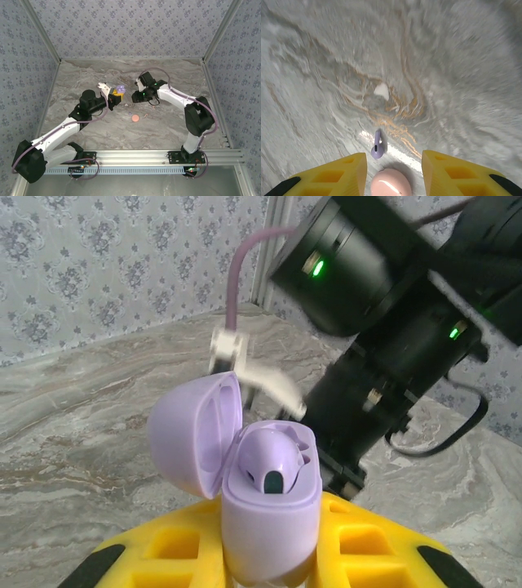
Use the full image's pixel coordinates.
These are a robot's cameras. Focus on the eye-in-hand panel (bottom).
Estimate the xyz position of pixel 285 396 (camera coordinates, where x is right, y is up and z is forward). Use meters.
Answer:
(0.013, -0.003, 0.202)

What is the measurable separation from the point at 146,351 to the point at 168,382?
0.312 feet

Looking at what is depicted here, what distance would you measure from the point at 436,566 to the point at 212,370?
0.172m

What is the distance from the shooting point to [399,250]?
0.529 feet

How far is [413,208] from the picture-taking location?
0.609 m

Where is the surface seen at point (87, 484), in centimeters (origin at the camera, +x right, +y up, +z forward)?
(-19.3, -10.0, 34.5)

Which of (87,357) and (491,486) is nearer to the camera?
(491,486)

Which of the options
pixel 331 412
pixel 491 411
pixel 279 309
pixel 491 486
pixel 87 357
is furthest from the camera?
pixel 279 309

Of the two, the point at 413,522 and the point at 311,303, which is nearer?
the point at 311,303

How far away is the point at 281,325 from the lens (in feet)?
2.516

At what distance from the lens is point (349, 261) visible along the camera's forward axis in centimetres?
16.0

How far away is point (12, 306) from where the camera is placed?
45.8 cm

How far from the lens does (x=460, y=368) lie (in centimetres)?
65.8

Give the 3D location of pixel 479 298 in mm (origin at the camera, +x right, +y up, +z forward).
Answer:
(105, 46, 156)

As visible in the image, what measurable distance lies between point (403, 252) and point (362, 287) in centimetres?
2.7

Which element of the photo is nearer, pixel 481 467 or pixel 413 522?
pixel 413 522

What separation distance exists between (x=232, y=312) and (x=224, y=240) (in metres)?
0.589

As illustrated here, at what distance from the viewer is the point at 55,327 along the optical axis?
51.8 centimetres

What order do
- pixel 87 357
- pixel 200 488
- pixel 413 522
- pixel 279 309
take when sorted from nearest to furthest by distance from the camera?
pixel 200 488 < pixel 413 522 < pixel 87 357 < pixel 279 309

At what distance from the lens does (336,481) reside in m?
0.185

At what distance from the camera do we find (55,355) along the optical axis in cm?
50.7

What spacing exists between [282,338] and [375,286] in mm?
551

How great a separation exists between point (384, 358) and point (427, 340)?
0.98 inches
